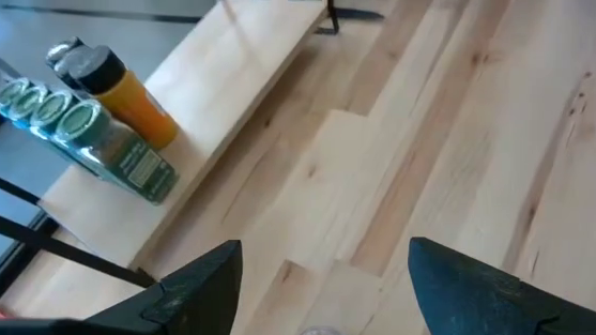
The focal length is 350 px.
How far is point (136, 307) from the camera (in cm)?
6.4
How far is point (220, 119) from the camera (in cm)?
39.2
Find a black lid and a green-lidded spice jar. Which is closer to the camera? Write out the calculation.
Black lid: pixel (98, 71), depth ≈ 31.7 cm
Green-lidded spice jar: pixel (96, 135), depth ≈ 28.1 cm
Comparison: 28.1 < 31.7
Answer: green-lidded spice jar
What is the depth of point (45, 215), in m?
0.45
